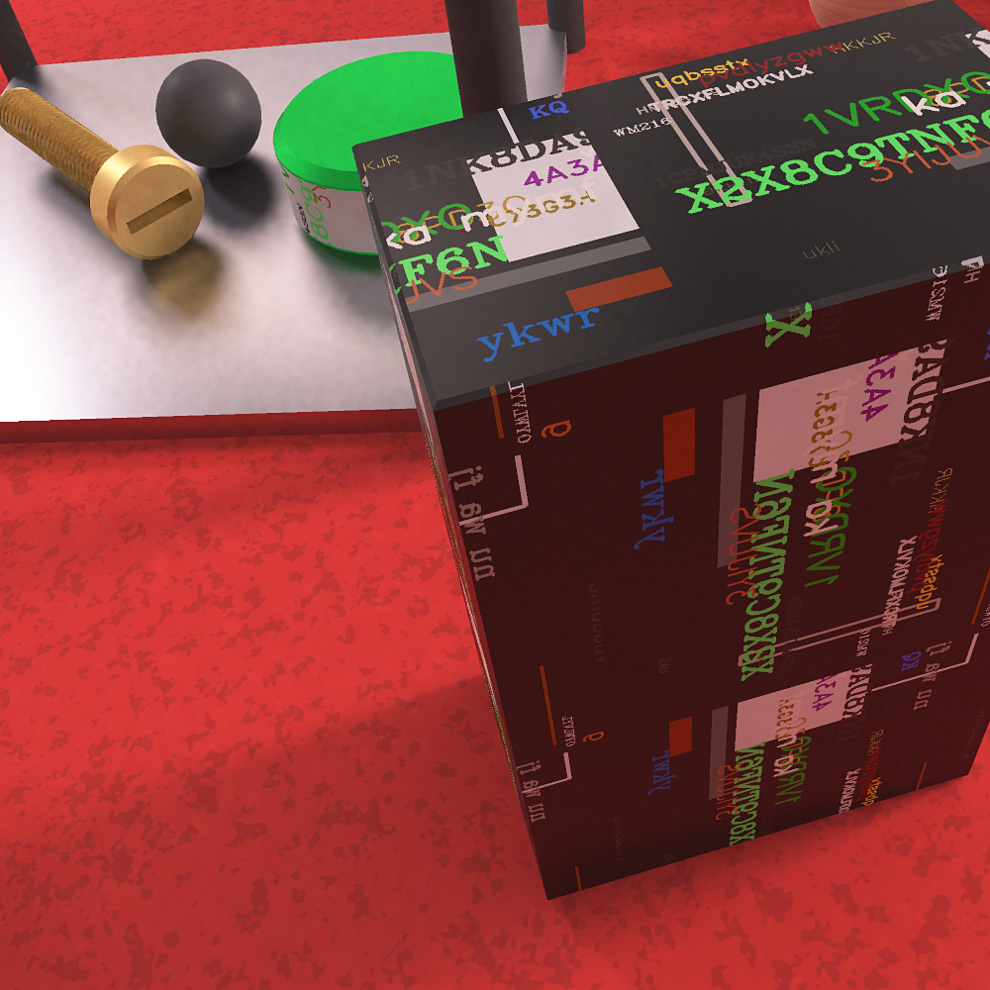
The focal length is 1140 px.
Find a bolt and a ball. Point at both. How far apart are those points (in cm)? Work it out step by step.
Bolt: at (126, 183), depth ≈ 39.0 cm
Ball: at (208, 113), depth ≈ 42.4 cm
Difference in the image plane ≈ 4.0 cm
Depth difference = 42.4 − 39.0 = 3.4 cm
Distance = √(difference in the image plane² + depth difference²) = √(4.0² + 3.4²) = 5.2 cm
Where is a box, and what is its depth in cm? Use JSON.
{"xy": [713, 429], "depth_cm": 15.4}
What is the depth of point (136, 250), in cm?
40.5
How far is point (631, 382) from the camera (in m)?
0.143
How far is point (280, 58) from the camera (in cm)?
50.6
